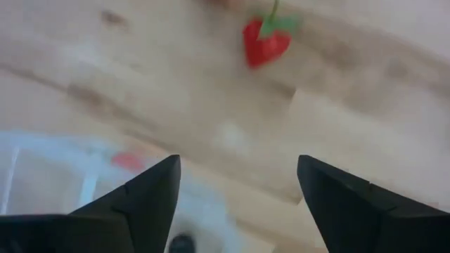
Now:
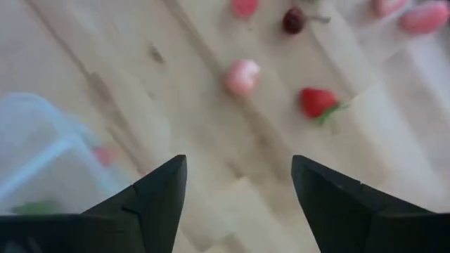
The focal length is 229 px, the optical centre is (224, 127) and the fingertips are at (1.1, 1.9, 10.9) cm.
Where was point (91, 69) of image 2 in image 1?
[64, 81]
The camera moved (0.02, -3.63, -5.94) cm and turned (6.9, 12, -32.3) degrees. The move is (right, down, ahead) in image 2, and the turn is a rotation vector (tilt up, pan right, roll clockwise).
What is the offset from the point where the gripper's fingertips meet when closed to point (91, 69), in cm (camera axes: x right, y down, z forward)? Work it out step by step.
Match in image 1: (64, 81)
Lens distortion: small
With the camera's turn undone = (64, 81) rotated by (-6.9, -12, 32.3) degrees = (44, 1)
Parallax in y = 1 - 69 = -68 px
Pixels from centre = 1 - 127 = -126 px
Depth = (focal length · move down - pixels from centre · move ahead) / parallax = (229 · (-3.63) - (-126) · (-5.94)) / (-68) = (-831.27 - 748.44) / (-68) = -1579.71 / (-68) = 23.2 cm
Right of the camera ≈ -13.7 cm
Down from the camera ≈ -5.9 cm
From the fingertips = (right, down, depth) - fingertips = (-13.7, -5.9, 23.2) - (1.1, 1.9, 10.9) = (-14.8, -7.8, 12.3) cm
If I closed now, would that point be between the fingertips? no
